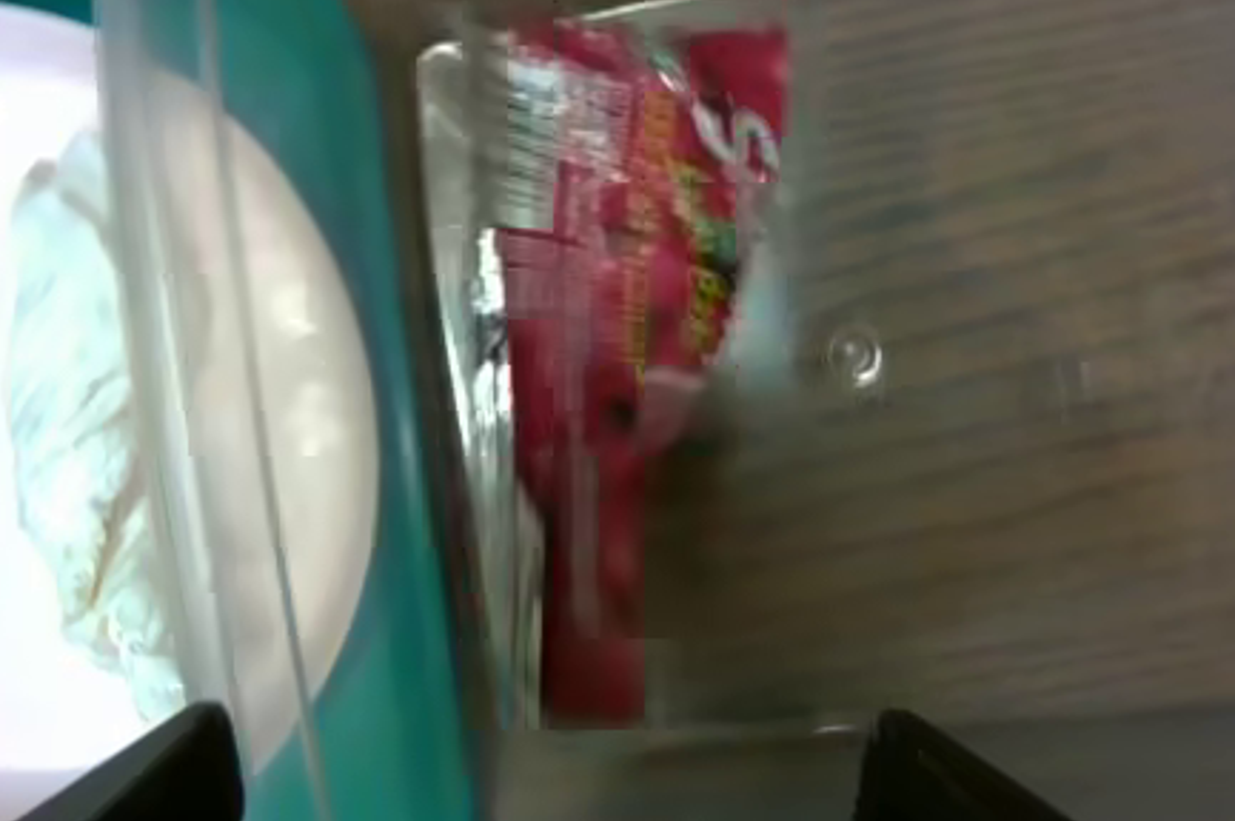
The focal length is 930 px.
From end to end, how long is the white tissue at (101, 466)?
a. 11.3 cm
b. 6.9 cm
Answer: a. 11.3 cm
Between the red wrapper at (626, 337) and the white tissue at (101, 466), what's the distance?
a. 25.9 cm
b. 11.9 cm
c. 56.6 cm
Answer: b. 11.9 cm
